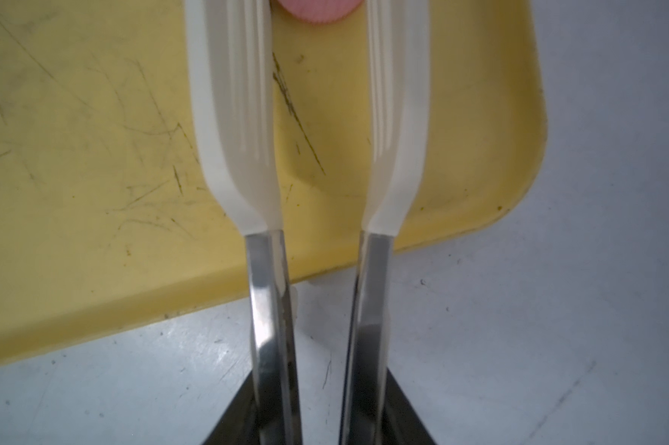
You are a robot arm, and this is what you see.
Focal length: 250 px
<question>Fingertips: closer than 4 cm to the yellow tray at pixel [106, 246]?</question>
<answer>Nope</answer>
